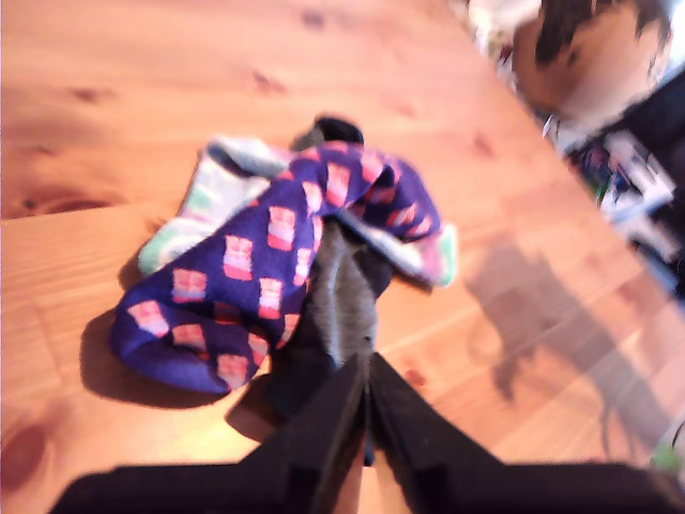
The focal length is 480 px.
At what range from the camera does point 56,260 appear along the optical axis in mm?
254

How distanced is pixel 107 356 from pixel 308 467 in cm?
20.9

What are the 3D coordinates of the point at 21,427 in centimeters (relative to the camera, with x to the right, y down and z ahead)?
(-14.4, 7.0, 21.0)

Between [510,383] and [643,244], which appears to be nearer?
[510,383]

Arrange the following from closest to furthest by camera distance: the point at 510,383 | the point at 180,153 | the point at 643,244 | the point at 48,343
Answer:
the point at 48,343 < the point at 180,153 < the point at 510,383 < the point at 643,244

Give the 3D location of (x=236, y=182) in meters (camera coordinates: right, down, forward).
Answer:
(-0.081, -0.058, 0.332)

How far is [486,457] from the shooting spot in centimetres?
7.9

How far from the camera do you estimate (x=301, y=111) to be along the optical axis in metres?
0.425

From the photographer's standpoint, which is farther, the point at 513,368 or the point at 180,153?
the point at 513,368

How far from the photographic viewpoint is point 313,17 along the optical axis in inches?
20.58

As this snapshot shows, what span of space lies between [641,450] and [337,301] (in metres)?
0.319

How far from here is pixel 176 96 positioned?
1.180 ft

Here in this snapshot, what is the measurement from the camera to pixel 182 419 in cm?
24.5

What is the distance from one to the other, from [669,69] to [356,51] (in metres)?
0.593

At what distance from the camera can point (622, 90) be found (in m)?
0.797

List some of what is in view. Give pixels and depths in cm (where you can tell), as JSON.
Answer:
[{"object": "dark grey sock", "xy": [343, 301], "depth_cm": 30.0}, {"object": "pastel tie-dye sock", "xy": [209, 197]}]

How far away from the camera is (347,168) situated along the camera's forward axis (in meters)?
0.290

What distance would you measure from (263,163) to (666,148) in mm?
2327
